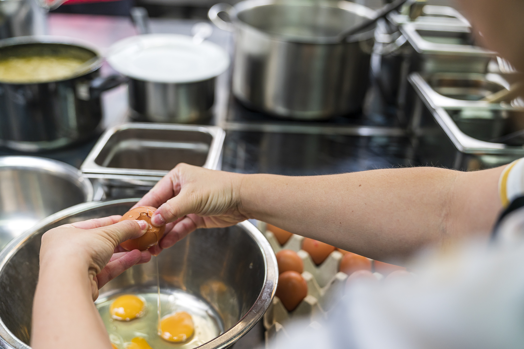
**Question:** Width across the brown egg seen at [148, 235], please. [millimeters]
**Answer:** Around 47mm across.

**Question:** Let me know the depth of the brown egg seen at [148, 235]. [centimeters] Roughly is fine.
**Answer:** Close to 63cm.

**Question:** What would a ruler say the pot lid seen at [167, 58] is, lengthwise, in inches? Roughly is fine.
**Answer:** Best guess, 8in.

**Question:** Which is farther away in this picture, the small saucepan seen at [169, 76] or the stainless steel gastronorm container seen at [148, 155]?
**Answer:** The small saucepan is farther.

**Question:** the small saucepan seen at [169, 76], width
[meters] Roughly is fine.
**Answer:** 0.18m or so.

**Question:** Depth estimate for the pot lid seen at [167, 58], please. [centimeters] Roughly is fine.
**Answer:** I'd estimate 101cm.

